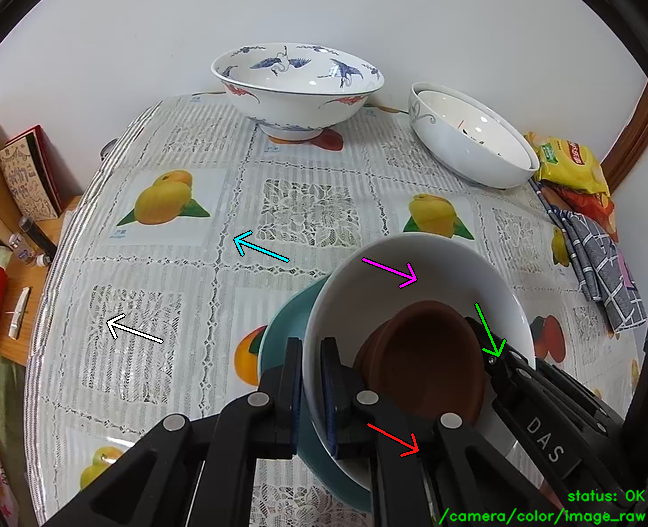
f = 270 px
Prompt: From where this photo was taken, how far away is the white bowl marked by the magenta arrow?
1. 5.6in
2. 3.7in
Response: 1

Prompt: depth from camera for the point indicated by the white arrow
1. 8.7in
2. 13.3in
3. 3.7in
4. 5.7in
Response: 4

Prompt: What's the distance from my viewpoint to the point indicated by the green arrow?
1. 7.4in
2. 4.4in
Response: 2

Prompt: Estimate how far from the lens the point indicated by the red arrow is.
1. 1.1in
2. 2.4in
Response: 2

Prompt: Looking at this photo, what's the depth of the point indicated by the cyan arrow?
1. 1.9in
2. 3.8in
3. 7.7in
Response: 3

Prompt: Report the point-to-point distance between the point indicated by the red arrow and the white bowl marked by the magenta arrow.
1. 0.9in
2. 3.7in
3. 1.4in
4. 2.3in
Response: 2

